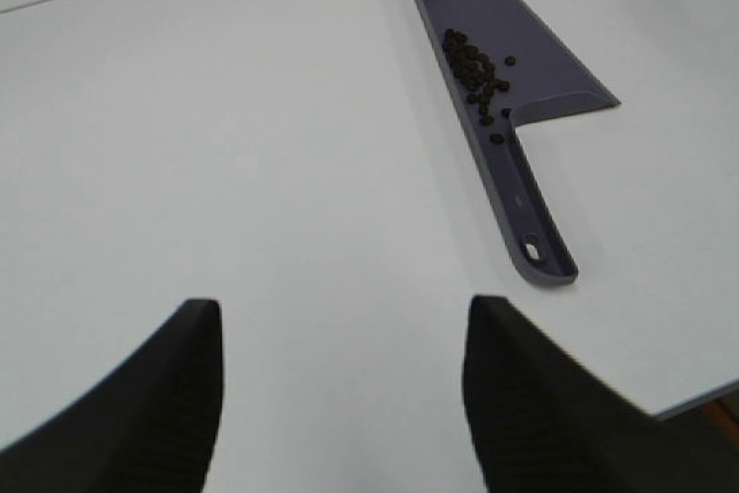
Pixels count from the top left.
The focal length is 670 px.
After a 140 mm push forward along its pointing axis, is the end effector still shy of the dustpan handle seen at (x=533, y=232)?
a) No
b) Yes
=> b
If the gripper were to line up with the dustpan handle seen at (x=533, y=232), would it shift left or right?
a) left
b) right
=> b
